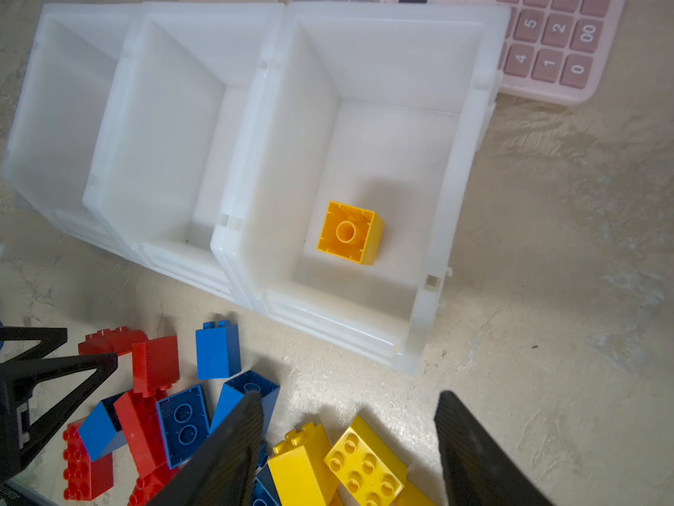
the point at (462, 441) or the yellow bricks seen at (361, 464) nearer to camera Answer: point at (462, 441)
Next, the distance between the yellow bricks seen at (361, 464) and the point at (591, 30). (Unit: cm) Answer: 29.5
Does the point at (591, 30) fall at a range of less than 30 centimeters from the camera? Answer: yes
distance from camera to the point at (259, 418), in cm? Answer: 9.4
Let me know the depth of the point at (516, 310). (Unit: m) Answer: 0.183
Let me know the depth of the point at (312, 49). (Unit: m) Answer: 0.177
